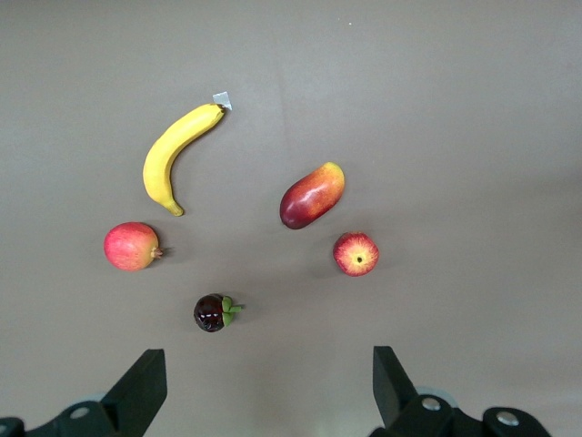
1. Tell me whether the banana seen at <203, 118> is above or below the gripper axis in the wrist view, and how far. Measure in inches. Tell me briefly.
Just 7.3 inches up.
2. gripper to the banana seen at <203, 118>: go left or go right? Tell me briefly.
Confirmed: left.
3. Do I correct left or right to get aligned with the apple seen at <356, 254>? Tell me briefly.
For the apple seen at <356, 254>, it's right.
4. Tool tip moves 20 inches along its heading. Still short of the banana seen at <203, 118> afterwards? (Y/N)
N
